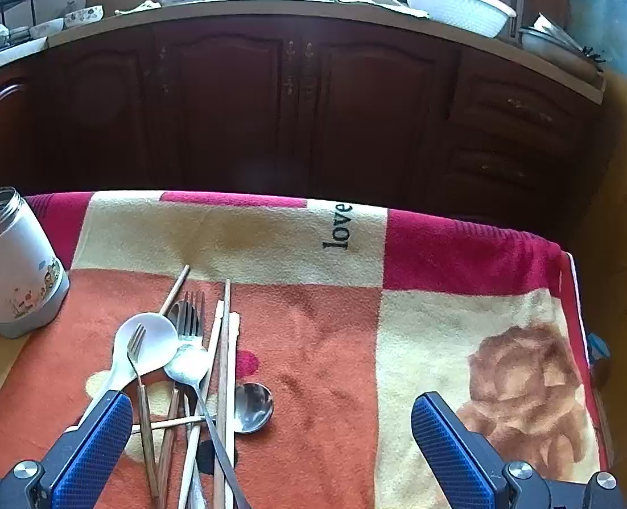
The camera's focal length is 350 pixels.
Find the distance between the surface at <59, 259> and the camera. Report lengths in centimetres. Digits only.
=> 33.5
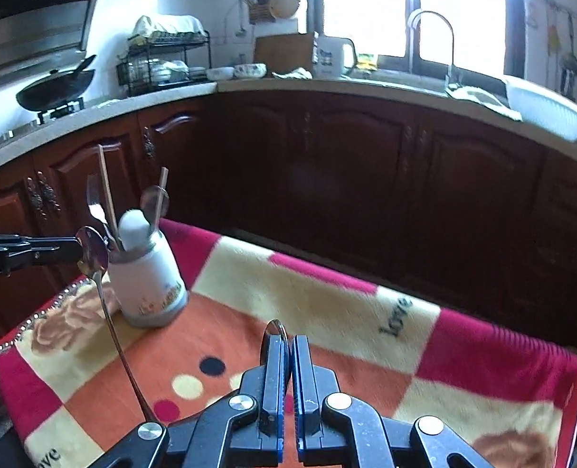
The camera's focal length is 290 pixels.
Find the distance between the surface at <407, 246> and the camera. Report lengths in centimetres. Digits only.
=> 100.8
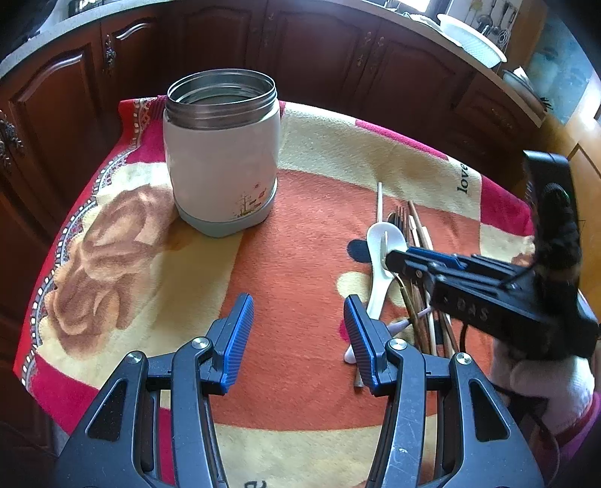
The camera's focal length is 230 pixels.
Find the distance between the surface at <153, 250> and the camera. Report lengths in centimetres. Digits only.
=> 19.1
